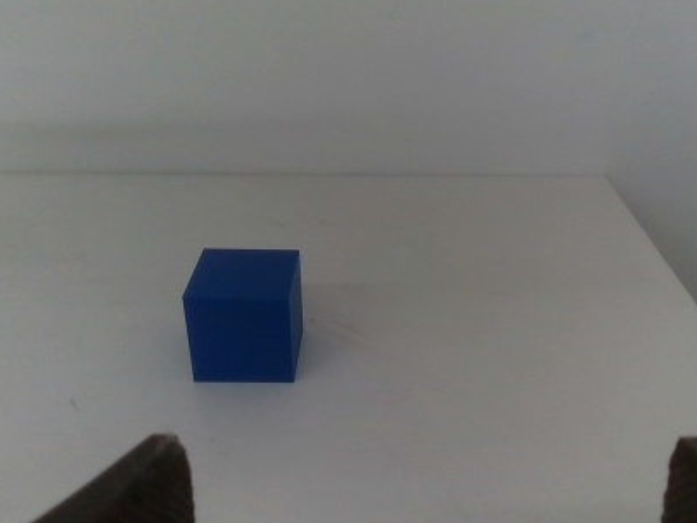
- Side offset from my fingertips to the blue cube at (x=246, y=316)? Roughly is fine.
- Left: 3 inches
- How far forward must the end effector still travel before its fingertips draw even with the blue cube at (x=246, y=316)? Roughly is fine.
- 10 inches
